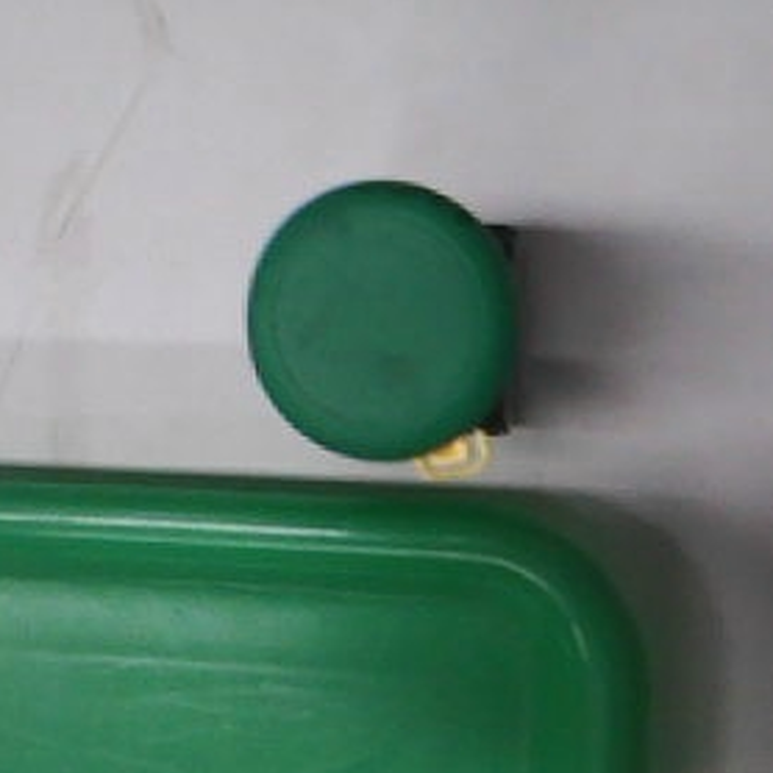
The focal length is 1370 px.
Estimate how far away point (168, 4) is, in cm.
27.9
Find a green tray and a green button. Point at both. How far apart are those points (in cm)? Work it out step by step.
Green tray: pixel (179, 718), depth ≈ 26.9 cm
Green button: pixel (385, 326), depth ≈ 19.0 cm
Gap in the image plane ≈ 8.8 cm
Depth gap = 26.9 - 19.0 = 7.9 cm
Straight-line distance = √(gap in the image plane² + depth gap²) = √(8.8² + 7.9²) = 11.8 cm
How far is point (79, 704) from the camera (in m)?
0.27
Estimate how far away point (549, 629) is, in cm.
23.7
